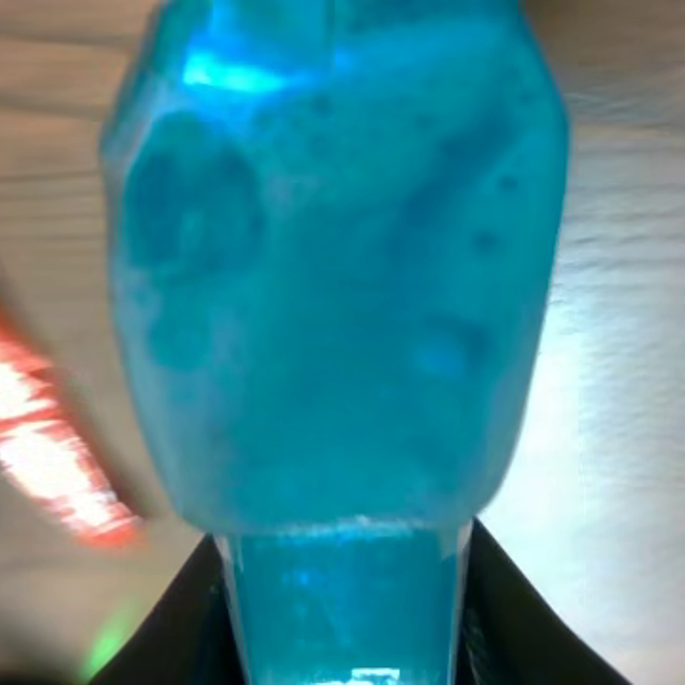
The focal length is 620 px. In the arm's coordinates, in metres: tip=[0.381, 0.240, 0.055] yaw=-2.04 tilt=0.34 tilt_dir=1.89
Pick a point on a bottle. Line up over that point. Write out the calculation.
Bottle: at (332, 430)
Where the gripper would land: (399, 320)
Error right in the image ~ 0.002 m
Error up in the image ~ 0.039 m (measured parallel to the ground, though from here the point appears below the landing spot)
Image right, in the arm's axes = (cos(yaw), sin(yaw)) = (cos(-2.04), sin(-2.04)) = (-0.452, -0.892)
Image up, in the arm's axes = (-sin(yaw), cos(yaw)) = (0.892, -0.452)
Move = error right * image right + error up * image up = 0.002 * (-0.452, -0.892) + 0.039 * (0.892, -0.452) = (0.034, -0.019) m
Target = tip + move = (0.381, 0.240) + (0.034, -0.019) = (0.415, 0.221) m
Length of the move = sqrt(0.034**2 + (-0.019)**2) = 0.039 m
Lined up to begin with (within 0.02 m)? 0.039 >= 0.02, so no
